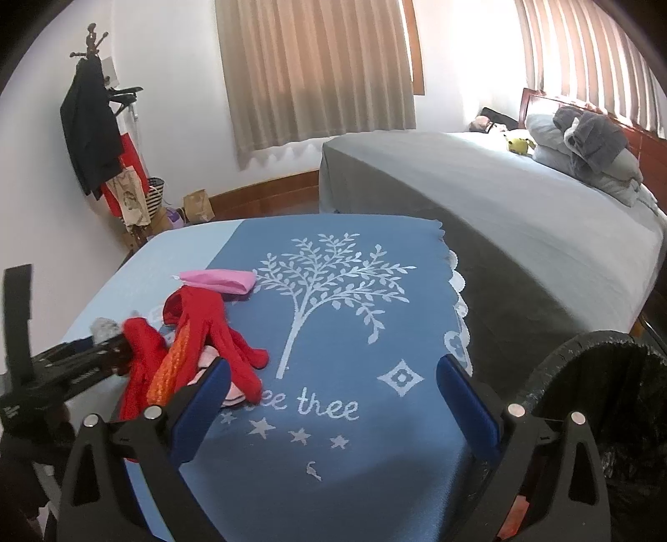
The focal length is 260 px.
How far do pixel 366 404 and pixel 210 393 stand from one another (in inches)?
4.60

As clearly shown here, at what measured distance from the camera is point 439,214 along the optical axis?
0.590 m

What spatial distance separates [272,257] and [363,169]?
33.01 inches

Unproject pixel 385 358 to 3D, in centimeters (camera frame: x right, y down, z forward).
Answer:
(4.1, 6.0, 19.7)

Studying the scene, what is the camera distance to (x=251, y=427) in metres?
0.160

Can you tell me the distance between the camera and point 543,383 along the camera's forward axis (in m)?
0.129

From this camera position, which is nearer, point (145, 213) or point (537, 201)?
point (537, 201)

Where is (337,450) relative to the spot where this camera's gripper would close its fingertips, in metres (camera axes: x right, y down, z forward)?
(0.001, 0.073, 0.014)

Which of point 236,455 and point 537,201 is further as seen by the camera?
point 537,201

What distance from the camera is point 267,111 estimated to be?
1.581 metres

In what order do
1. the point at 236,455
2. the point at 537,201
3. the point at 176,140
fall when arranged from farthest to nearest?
1. the point at 176,140
2. the point at 537,201
3. the point at 236,455

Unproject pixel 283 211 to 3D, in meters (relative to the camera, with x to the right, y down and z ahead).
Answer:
(-0.404, -0.575, 1.953)

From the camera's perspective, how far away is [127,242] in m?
1.337

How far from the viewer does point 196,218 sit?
186.1cm

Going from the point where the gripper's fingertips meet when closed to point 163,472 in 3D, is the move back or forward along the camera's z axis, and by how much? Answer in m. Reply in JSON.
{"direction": "back", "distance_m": 0.090}

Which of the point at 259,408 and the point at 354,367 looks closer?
the point at 259,408

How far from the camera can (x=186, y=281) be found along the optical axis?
256 mm

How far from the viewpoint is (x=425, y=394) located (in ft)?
0.548

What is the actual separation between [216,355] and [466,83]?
10.183 ft

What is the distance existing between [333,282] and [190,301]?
0.149 m

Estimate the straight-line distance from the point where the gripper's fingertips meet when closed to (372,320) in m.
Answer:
0.106

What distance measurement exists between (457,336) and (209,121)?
2.150 m

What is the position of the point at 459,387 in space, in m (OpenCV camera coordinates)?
(0.048, 0.040, 0.084)

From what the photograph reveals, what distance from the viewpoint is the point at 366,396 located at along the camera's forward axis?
173 millimetres

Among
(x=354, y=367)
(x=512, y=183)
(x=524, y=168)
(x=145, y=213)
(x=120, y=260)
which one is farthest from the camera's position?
(x=120, y=260)

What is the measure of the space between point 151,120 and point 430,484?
2.379 meters

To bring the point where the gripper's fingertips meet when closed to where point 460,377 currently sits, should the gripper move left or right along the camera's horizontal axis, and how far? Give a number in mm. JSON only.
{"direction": "right", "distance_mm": 48}
